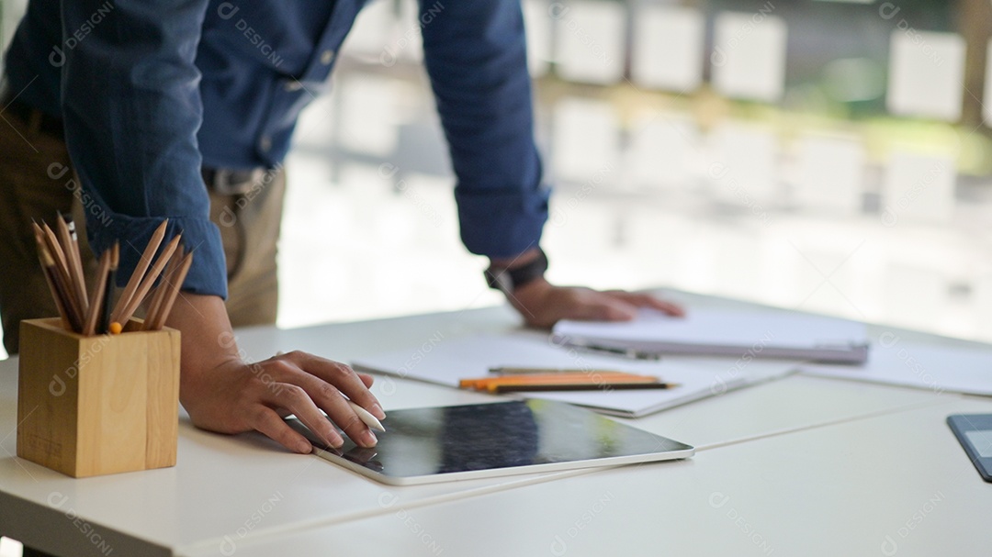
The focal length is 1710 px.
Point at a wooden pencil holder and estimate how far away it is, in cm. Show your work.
Position in the image: (98, 399)
Endpoints: (19, 390), (177, 407)
Size in the image = sqrt((177 - 19)**2 + (407 - 390)**2) = 159 px
Physical size ~ 10.4 cm
Depth = focal length * physical size / size in the image = 1710 * 10.4 / 159 = 111.8 cm
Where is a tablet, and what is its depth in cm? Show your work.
Position in the image: (495, 444)
Endpoints: (313, 450), (692, 447)
Size in the image = sqrt((692 - 313)**2 + (450 - 447)**2) = 379 px
Physical size ~ 26.9 cm
Depth = focal length * physical size / size in the image = 1710 * 26.9 / 379 = 121.4 cm
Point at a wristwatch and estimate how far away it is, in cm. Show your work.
Position in the image: (516, 273)
Endpoints: (488, 284), (546, 262)
Size in the image = sqrt((546 - 488)**2 + (284 - 262)**2) = 62 px
Physical size ~ 6.4 cm
Depth = focal length * physical size / size in the image = 1710 * 6.4 / 62 = 176.5 cm
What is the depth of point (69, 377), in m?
1.091
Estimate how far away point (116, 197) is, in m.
1.302
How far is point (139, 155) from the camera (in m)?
1.272
